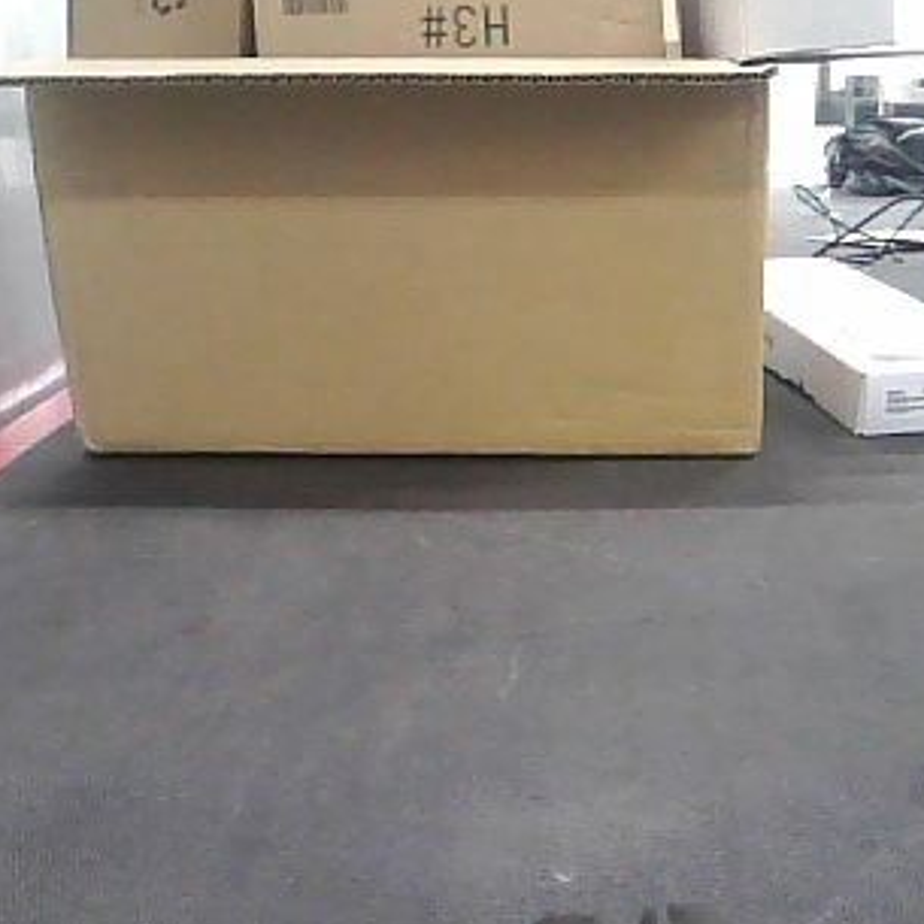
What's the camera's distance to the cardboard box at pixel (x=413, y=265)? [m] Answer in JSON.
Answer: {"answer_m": 0.94}
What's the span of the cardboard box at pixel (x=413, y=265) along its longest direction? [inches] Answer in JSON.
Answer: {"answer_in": 18}
